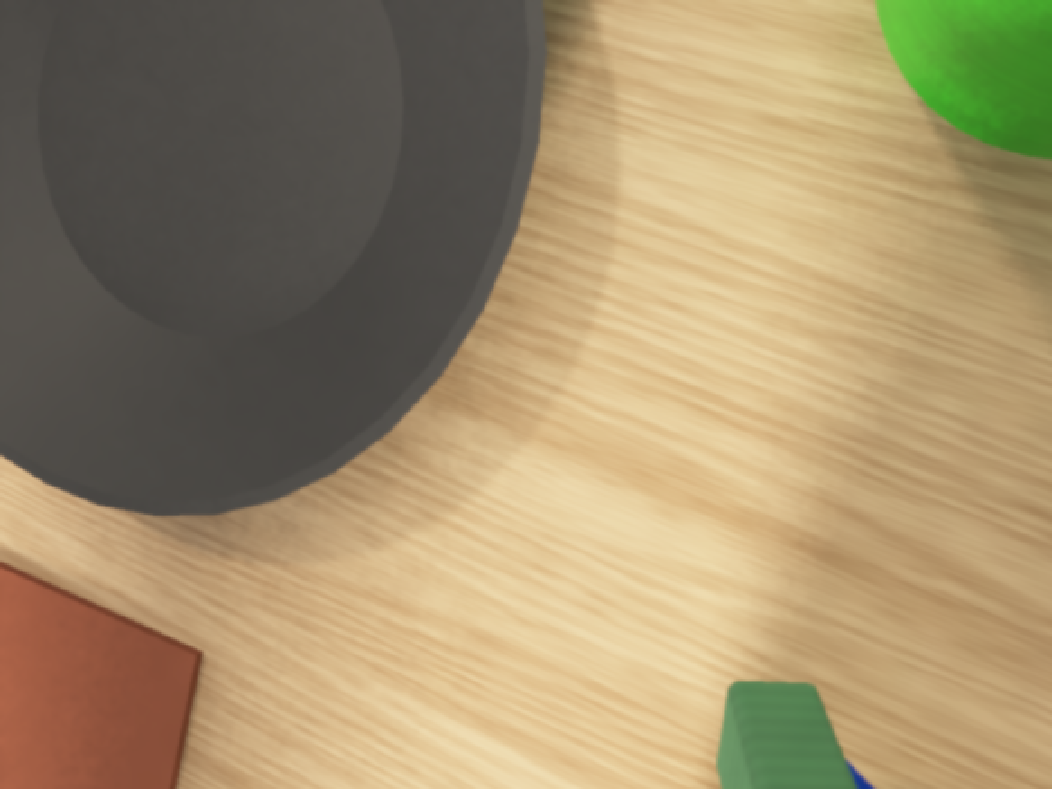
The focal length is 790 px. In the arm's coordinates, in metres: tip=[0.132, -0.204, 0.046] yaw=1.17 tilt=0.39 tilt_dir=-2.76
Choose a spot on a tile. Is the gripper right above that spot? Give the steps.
Tile: at (87, 728)
Going straight down, the gripper lands at: (537, 545)
Gap right in the image ≈ -0.114 m
Gap up in the image ≈ -0.059 m
Image right, in the arm's axes = (cos(yaw), sin(yaw)) = (cos(1.17), sin(1.17)) = (0.390, 0.921)
Image up, in the arm's axes = (-sin(yaw), cos(yaw)) = (-0.921, 0.390)
Move = gap right × image right + gap up × image up = -0.114 × (0.390, 0.921) + (-0.059) × (-0.921, 0.390) = (0.010, -0.128) m
Goal = tip + move = (0.132, -0.204) + (0.010, -0.128) = (0.142, -0.332) m
Distance to move = √(0.010² + (-0.128)²) = 0.128 m
Lined up (within 0.02 m)? 0.128 ≥ 0.02, so no
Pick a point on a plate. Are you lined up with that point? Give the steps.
Plate: at (246, 232)
Going straight down, the gripper lands at: (537, 545)
Gap right in the image ≈ -0.066 m
Gap up in the image ≈ 0.061 m
Image right, in the arm's axes = (cos(yaw), sin(yaw)) = (cos(1.17), sin(1.17)) = (0.390, 0.921)
Image up, in the arm's axes = (-sin(yaw), cos(yaw)) = (-0.921, 0.390)
Move = gap right × image right + gap up × image up = -0.066 × (0.390, 0.921) + 0.061 × (-0.921, 0.390) = (-0.082, -0.037) m
Goal = tip + move = (0.132, -0.204) + (-0.082, -0.037) = (0.050, -0.241) m
Distance to move = √((-0.082)² + (-0.037)²) = 0.090 m
Lined up (within 0.02 m)? 0.090 ≥ 0.02, so no
